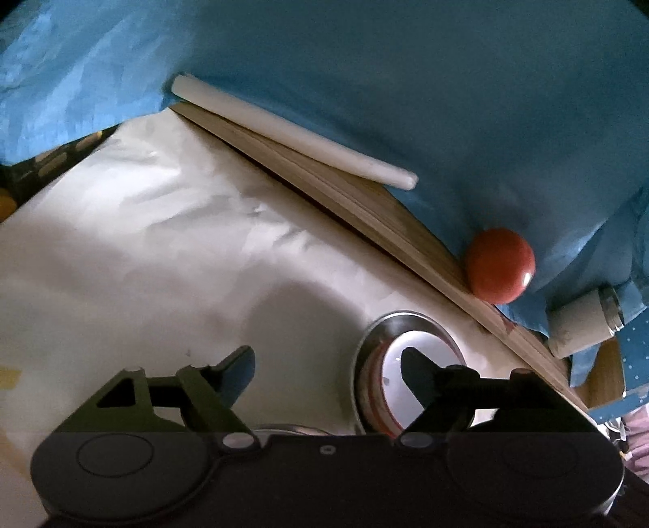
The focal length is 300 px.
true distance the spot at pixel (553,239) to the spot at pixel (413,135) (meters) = 0.171
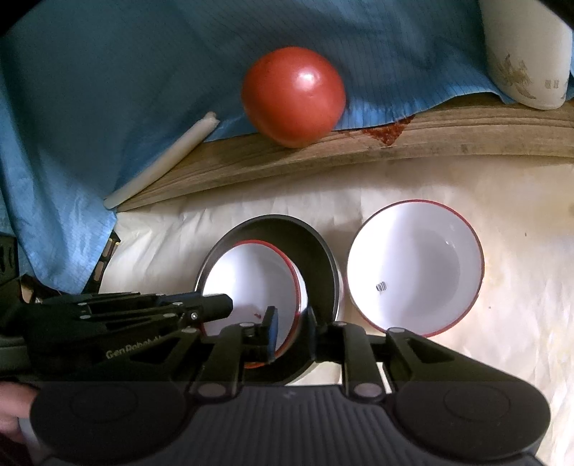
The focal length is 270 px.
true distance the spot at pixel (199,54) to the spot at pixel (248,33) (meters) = 0.057
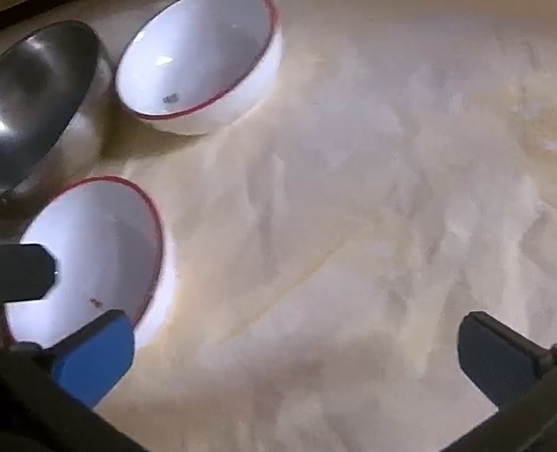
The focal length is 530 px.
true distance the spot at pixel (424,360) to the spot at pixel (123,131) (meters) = 0.202
